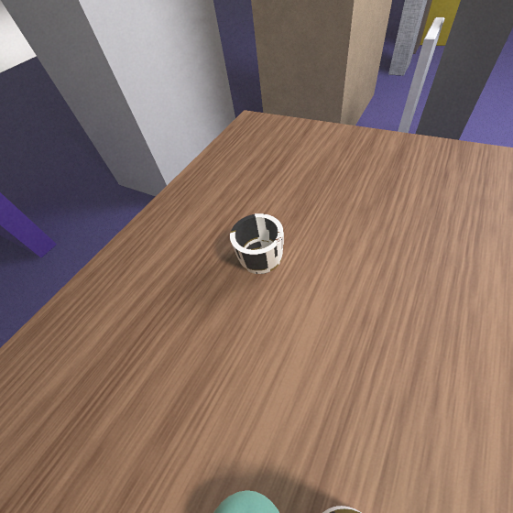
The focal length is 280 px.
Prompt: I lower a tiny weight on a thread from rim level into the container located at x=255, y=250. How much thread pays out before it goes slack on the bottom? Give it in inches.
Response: Roughly 1.2 inches.

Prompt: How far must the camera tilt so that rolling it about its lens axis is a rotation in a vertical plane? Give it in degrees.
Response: Roughly 52°.

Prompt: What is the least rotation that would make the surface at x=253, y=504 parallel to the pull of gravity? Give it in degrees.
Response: Roughly 33°.

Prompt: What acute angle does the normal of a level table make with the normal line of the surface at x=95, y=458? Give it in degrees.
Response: Roughly 0°.

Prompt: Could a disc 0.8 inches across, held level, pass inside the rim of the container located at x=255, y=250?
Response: Yes.

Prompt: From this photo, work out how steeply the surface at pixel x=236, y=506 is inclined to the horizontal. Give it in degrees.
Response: Roughly 51°.

